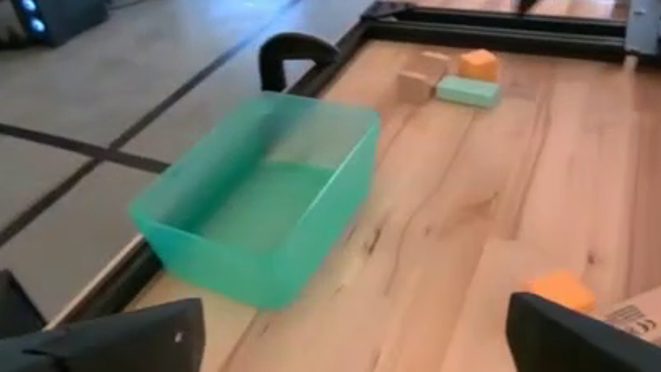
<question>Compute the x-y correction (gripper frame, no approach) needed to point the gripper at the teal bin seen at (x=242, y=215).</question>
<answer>Go 2.6 inches left and 3.5 inches down.</answer>
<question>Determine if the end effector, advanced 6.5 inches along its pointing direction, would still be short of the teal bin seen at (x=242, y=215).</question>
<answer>Yes</answer>
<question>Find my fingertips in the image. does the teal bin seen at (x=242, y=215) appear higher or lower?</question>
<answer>The teal bin seen at (x=242, y=215) is higher in the image.</answer>
